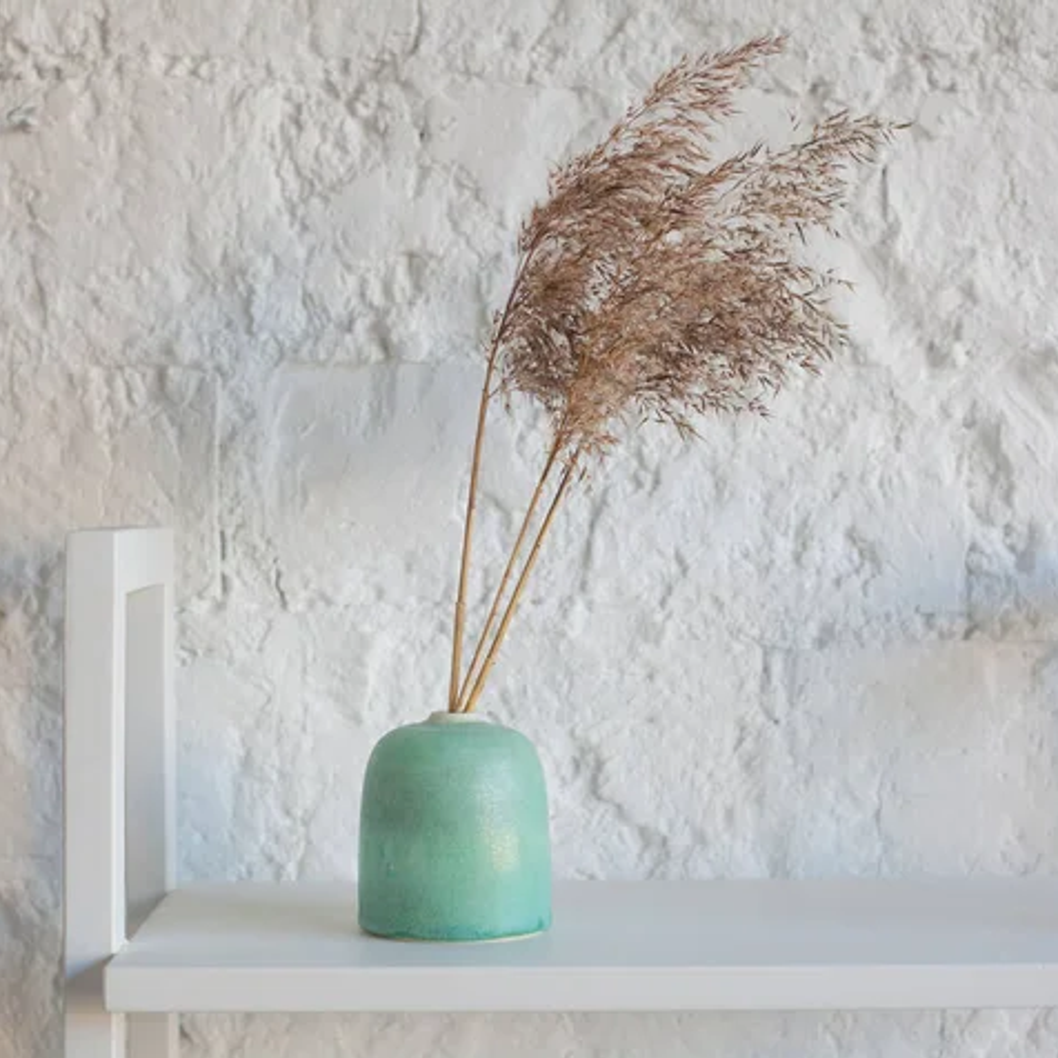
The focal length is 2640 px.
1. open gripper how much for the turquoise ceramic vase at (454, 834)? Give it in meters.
~0.104 m
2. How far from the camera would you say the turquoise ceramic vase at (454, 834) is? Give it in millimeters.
~1459 mm
